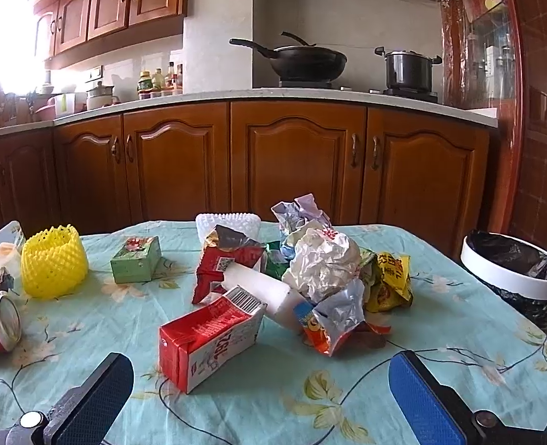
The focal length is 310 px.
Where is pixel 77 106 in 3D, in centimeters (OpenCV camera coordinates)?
(-112.5, -72.8, 147.6)

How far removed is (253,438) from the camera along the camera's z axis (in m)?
0.158

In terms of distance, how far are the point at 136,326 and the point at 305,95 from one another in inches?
34.64

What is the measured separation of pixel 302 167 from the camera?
1.034m

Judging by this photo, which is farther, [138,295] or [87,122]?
[87,122]

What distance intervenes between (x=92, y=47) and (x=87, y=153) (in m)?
0.837

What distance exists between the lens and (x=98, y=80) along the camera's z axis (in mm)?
1597

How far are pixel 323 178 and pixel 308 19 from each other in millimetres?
958

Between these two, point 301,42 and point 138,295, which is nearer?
point 138,295

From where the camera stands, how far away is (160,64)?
1529 millimetres

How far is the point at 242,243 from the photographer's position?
0.311 metres

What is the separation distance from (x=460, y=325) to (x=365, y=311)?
0.107m

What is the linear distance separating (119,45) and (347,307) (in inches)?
77.06

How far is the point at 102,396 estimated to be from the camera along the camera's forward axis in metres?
0.075

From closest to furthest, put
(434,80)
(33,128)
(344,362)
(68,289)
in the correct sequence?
(344,362), (68,289), (33,128), (434,80)

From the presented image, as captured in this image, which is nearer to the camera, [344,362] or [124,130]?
[344,362]

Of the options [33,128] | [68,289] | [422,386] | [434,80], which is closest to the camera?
[422,386]

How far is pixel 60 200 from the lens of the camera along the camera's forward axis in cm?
126.8

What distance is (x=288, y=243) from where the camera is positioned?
1.090 ft

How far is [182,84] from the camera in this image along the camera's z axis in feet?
4.520

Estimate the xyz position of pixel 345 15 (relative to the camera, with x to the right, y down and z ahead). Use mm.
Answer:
(372, -1071, 1308)

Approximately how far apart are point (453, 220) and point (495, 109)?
435mm

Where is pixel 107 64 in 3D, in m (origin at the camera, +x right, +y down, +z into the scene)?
(-1.019, -1.049, 1.591)
